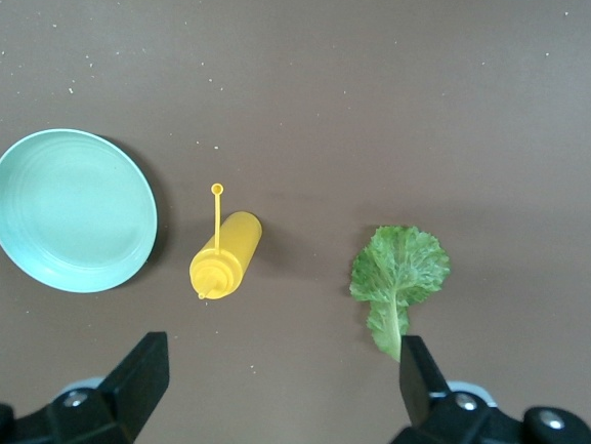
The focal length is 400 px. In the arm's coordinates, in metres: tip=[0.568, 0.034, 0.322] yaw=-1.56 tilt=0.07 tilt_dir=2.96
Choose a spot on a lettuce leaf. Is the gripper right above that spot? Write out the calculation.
Lettuce leaf: at (404, 265)
Where the gripper would land: (305, 200)
Error right in the picture ≈ 0.118 m
Error up in the picture ≈ -0.078 m
Picture right, in the arm's axes = (cos(yaw), sin(yaw)) = (cos(-1.56), sin(-1.56)) = (0.011, -1.000)
Picture up, in the arm's axes = (-sin(yaw), cos(yaw)) = (1.000, 0.011)
Move = error right * picture right + error up * picture up = 0.118 * (0.011, -1.000) + (-0.078) * (1.000, 0.011) = (-0.077, -0.119) m
Goal = tip + move = (0.568, 0.034) + (-0.077, -0.119) = (0.491, -0.085) m
Distance to move = sqrt((-0.077)^2 + (-0.119)^2) = 0.142 m
Lined up (within 0.02 m)? 0.142 >= 0.02, so no
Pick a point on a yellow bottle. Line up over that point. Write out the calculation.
Yellow bottle: at (219, 267)
Where the gripper would land: (305, 200)
Error right in the picture ≈ -0.071 m
Error up in the picture ≈ -0.029 m
Picture right, in the arm's axes = (cos(yaw), sin(yaw)) = (cos(-1.56), sin(-1.56)) = (0.011, -1.000)
Picture up, in the arm's axes = (-sin(yaw), cos(yaw)) = (1.000, 0.011)
Move = error right * picture right + error up * picture up = -0.071 * (0.011, -1.000) + (-0.029) * (1.000, 0.011) = (-0.030, 0.071) m
Goal = tip + move = (0.568, 0.034) + (-0.030, 0.071) = (0.538, 0.105) m
Distance to move = sqrt((-0.030)^2 + 0.071^2) = 0.077 m
Lined up before the move (within 0.02 m)? 0.077 >= 0.02, so no
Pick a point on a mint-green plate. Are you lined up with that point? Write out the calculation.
Mint-green plate: at (73, 208)
Where the gripper would land: (305, 200)
Error right in the picture ≈ -0.286 m
Error up in the picture ≈ -0.006 m
Picture right, in the arm's axes = (cos(yaw), sin(yaw)) = (cos(-1.56), sin(-1.56)) = (0.011, -1.000)
Picture up, in the arm's axes = (-sin(yaw), cos(yaw)) = (1.000, 0.011)
Move = error right * picture right + error up * picture up = -0.286 * (0.011, -1.000) + (-0.006) * (1.000, 0.011) = (-0.009, 0.286) m
Goal = tip + move = (0.568, 0.034) + (-0.009, 0.286) = (0.559, 0.320) m
Distance to move = sqrt((-0.009)^2 + 0.286^2) = 0.286 m
Lined up (within 0.02 m)? 0.286 >= 0.02, so no
